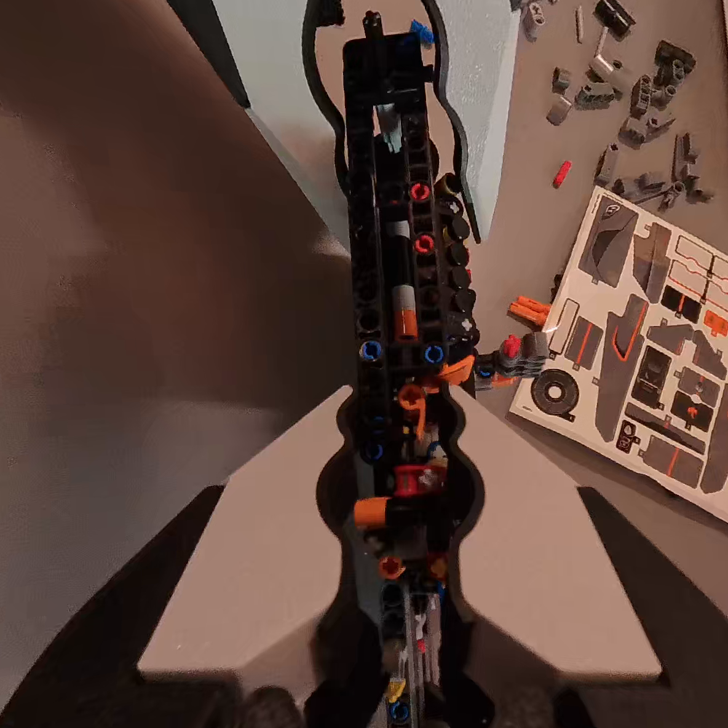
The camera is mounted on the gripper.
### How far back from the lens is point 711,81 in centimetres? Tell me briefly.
The depth is 33.5 cm.

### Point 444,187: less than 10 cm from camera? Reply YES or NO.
NO

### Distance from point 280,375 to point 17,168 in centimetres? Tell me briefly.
approx 14.5 cm

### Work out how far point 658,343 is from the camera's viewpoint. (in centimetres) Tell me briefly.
Roughly 25.6 cm from the viewpoint.

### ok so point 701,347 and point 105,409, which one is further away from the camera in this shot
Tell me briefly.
Point 701,347.

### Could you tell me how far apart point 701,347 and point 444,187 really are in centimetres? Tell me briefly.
18.8 cm

